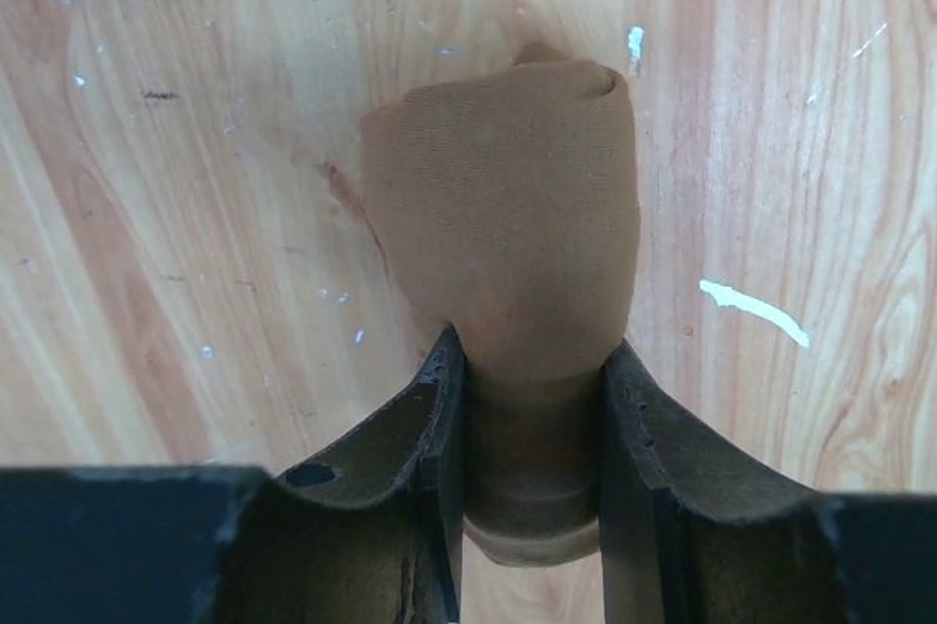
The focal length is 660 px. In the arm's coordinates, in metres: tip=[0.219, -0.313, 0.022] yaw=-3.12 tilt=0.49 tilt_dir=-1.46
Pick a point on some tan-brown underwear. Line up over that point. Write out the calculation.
Tan-brown underwear: pixel (499, 159)
Where the gripper would land: (539, 346)
Error right in the picture: about -0.007 m
Error up in the picture: about 0.047 m
Picture right, in the arm's axes = (cos(yaw), sin(yaw)) = (cos(-3.12), sin(-3.12)) = (-1.000, -0.022)
Picture up, in the arm's axes = (-sin(yaw), cos(yaw)) = (0.022, -1.000)
Move = error right * picture right + error up * picture up = -0.007 * (-1.000, -0.022) + 0.047 * (0.022, -1.000) = (0.008, -0.047) m
New position = tip + move = (0.219, -0.313) + (0.008, -0.047) = (0.227, -0.360) m
Distance to move = sqrt(0.008^2 + (-0.047)^2) = 0.048 m
Lined up already (within 0.02 m)? 0.048 >= 0.02, so no
